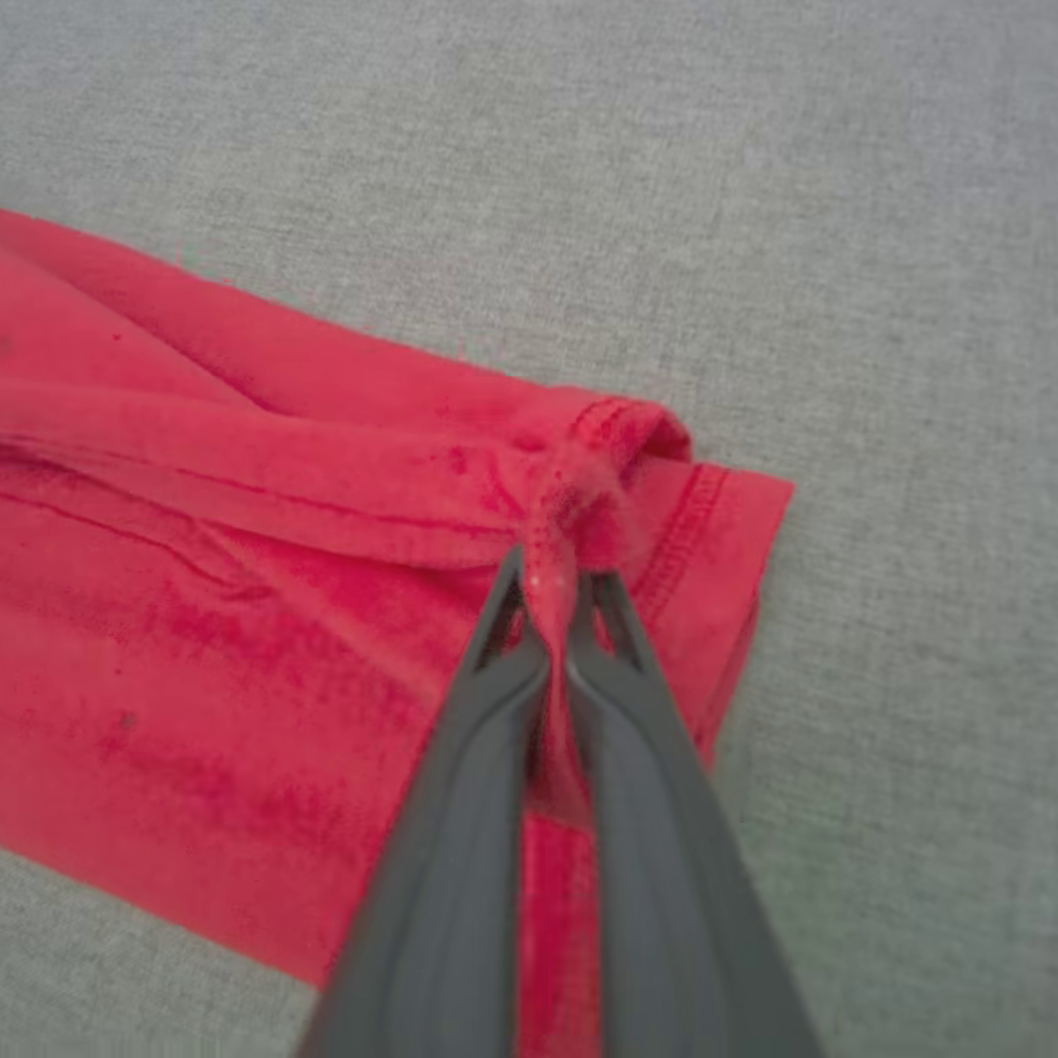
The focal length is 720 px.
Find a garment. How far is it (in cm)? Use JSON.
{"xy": [65, 523], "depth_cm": 16.9}
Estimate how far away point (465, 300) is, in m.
0.18
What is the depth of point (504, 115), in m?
0.20
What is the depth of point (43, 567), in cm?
16.7
